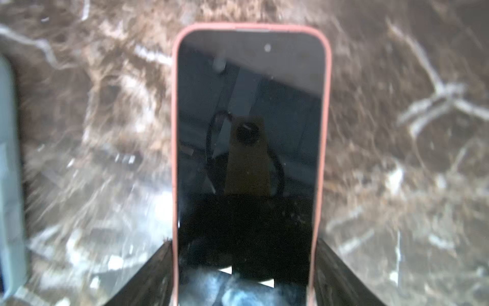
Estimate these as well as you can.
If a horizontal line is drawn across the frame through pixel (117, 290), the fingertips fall above it.
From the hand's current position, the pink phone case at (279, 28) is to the right.
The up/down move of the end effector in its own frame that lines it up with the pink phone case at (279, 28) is 10 centimetres up.
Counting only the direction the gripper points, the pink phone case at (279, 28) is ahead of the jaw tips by 4 centimetres.
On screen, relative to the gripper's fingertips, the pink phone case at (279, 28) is higher.
